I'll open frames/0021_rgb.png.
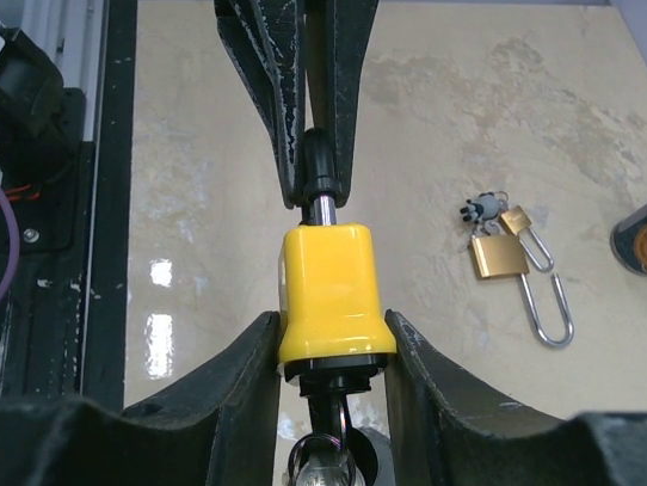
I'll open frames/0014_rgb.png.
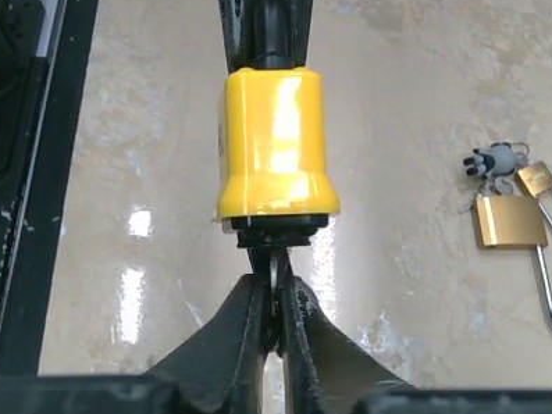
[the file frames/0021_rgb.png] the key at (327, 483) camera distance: 11.3 cm
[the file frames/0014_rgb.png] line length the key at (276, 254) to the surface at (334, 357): 4.8 cm
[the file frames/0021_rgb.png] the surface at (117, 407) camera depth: 41.2 cm
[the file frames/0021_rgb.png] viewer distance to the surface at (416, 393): 8.6 cm
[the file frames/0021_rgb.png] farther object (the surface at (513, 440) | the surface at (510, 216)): The surface at (510, 216)
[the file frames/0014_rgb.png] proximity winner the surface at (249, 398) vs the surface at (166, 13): The surface at (249, 398)
